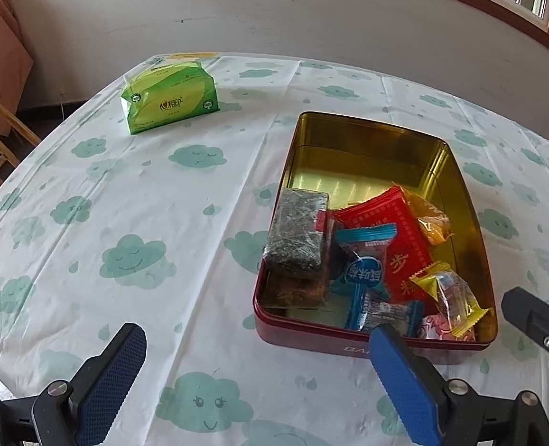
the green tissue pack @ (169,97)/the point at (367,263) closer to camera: point at (367,263)
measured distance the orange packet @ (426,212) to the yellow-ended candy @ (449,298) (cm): 7.9
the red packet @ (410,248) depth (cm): 20.5
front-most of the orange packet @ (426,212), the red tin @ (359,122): orange packet
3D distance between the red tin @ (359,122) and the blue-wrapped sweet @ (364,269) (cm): 18.8
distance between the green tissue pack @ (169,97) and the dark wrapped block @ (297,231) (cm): 29.1
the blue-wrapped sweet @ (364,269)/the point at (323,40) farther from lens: point at (323,40)
